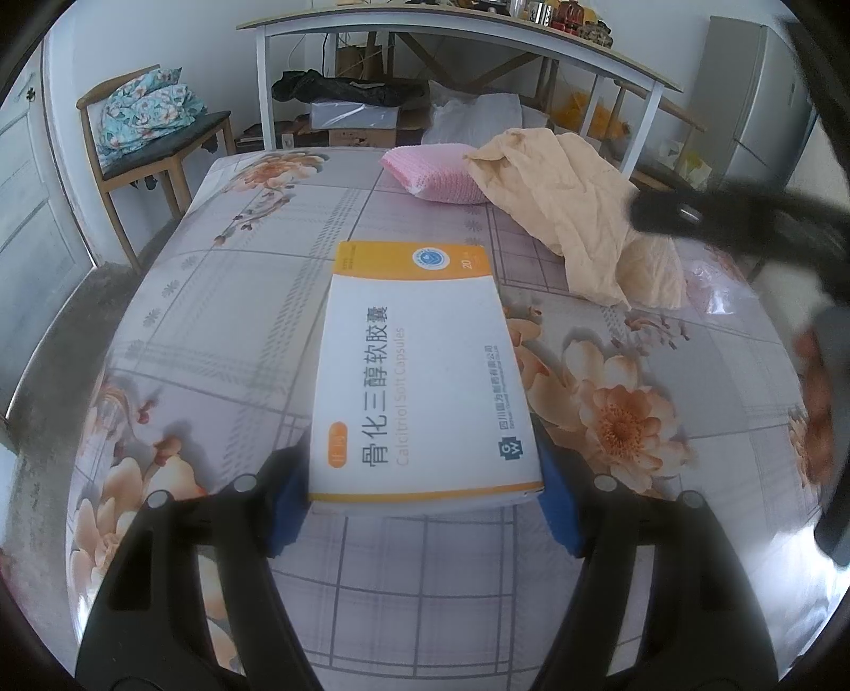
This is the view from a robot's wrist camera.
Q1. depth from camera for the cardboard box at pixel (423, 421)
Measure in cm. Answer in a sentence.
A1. The distance between the lens and the cardboard box at pixel (423, 421) is 10 centimetres.

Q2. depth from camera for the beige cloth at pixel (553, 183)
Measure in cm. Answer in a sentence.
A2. The distance between the lens and the beige cloth at pixel (553, 183) is 16 centimetres.

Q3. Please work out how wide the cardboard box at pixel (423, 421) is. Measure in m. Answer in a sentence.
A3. A grasp on the cardboard box at pixel (423, 421) requires a jaw opening of about 0.07 metres.

